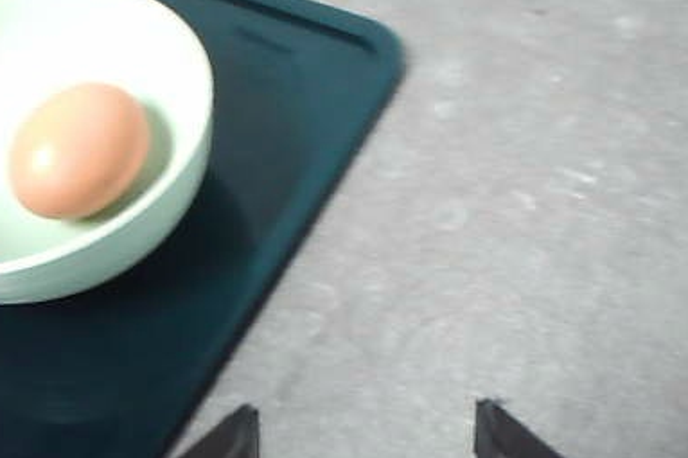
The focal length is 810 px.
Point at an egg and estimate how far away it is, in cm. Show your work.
Location: (79, 151)
Edge pixels: (24, 206), (132, 98)
Span in pixels = √((132 - 24)² + (206 - 98)²) = 153 px
Real span ≈ 5.3 cm
Depth = focal length · real span / span in pixels = 810 · 5.3 / 153 = 28.1 cm
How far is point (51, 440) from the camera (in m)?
0.272
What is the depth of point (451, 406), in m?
0.280
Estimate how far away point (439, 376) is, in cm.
28.6
